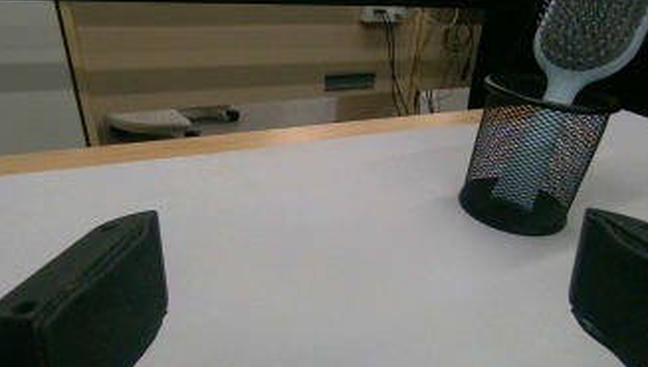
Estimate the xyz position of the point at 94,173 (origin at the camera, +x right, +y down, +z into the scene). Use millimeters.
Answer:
(-189, -8, 353)

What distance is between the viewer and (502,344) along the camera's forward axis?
0.218 meters

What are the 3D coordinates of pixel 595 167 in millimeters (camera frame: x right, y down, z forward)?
(276, -16, 437)

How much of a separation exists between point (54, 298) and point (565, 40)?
0.354 m

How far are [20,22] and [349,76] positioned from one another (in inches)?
39.30

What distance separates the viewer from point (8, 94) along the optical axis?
44.96 inches

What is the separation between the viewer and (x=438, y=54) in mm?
1666

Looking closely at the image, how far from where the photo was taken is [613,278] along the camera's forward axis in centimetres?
8.0

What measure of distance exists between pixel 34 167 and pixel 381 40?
4.429ft

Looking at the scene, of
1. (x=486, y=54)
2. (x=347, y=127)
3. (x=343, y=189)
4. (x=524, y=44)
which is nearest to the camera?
(x=343, y=189)

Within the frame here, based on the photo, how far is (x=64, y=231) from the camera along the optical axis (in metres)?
0.280

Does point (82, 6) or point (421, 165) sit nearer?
point (421, 165)

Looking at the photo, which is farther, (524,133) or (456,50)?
(456,50)

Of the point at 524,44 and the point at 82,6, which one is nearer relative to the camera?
the point at 82,6

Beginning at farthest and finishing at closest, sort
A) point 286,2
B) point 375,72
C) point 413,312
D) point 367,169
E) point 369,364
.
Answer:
point 375,72
point 286,2
point 367,169
point 413,312
point 369,364

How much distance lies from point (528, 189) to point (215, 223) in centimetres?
22.1

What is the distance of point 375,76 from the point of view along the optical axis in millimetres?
1631

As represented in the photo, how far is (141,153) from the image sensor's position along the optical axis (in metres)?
0.441

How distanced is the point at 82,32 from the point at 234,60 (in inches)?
17.16

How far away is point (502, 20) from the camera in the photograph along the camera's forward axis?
1.405 meters

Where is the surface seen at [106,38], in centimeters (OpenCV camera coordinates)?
(-61.3, -40.7, 121.9)

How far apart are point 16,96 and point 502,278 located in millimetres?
1322

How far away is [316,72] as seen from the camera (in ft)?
5.074
